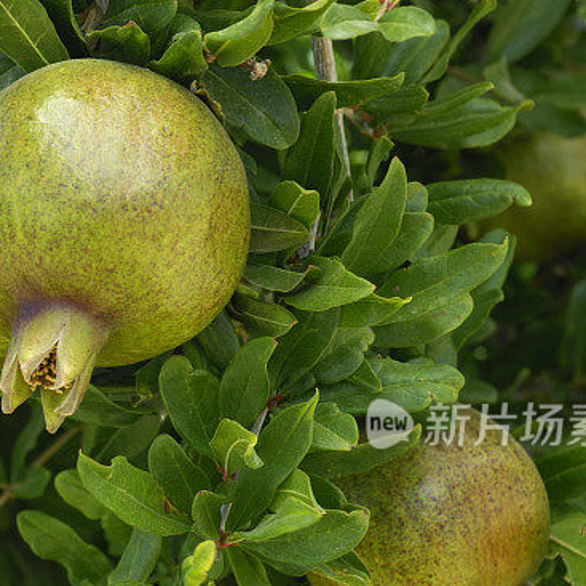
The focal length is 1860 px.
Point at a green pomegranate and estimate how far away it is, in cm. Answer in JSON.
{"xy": [90, 222], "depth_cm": 46.2}
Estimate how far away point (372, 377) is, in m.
0.537
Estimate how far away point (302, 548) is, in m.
0.511
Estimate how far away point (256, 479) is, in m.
0.517
